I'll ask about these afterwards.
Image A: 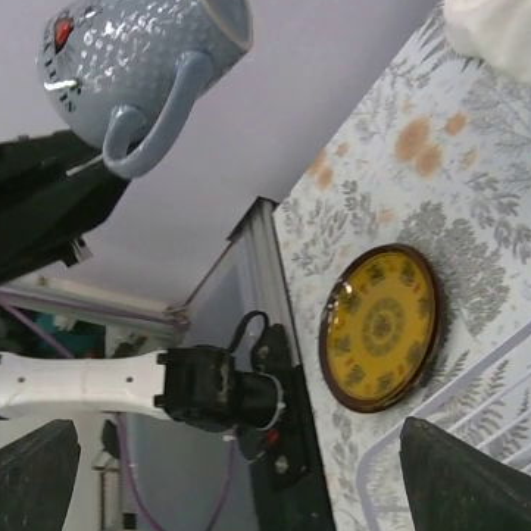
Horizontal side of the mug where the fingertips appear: right
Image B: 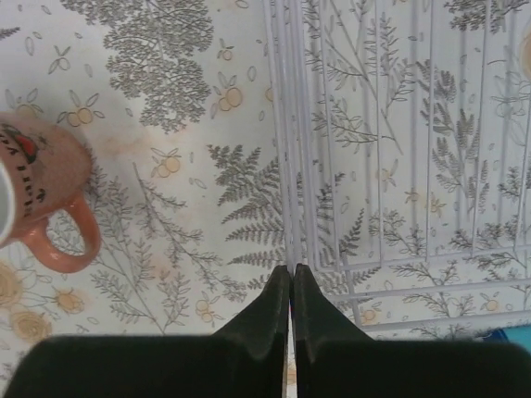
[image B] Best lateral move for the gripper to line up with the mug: left.
